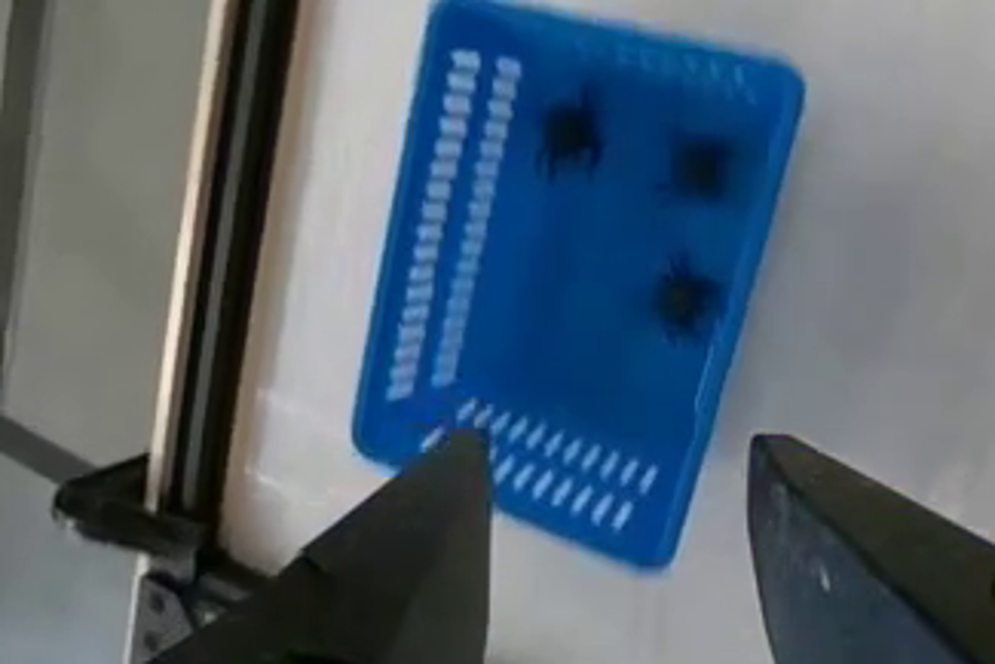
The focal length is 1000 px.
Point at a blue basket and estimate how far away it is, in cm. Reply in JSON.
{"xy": [601, 136], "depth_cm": 33.3}
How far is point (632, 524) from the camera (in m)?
0.306
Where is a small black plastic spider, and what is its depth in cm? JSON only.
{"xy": [684, 292], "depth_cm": 33.2}
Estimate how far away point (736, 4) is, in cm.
31.5
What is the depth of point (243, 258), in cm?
40.3
